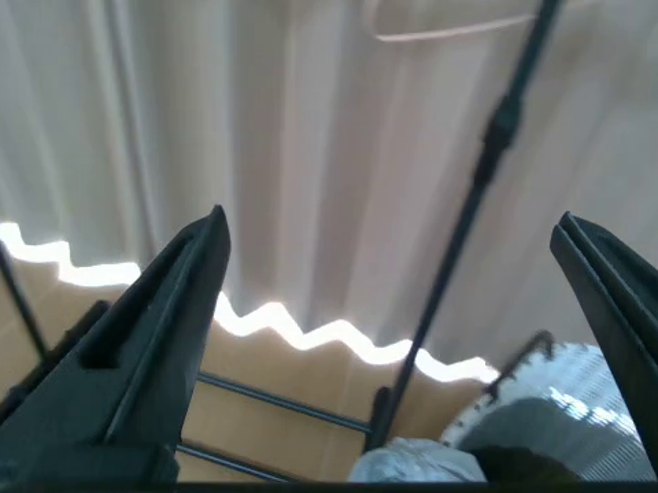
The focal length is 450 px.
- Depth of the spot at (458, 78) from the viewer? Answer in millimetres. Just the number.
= 727
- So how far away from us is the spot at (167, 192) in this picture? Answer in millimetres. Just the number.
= 956
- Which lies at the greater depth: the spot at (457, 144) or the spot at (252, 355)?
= spot at (252, 355)
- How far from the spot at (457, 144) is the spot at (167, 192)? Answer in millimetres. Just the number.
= 597
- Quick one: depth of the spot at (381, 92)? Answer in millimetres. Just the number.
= 760
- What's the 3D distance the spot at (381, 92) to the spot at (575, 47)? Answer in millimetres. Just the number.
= 316
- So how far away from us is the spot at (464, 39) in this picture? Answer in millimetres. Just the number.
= 686
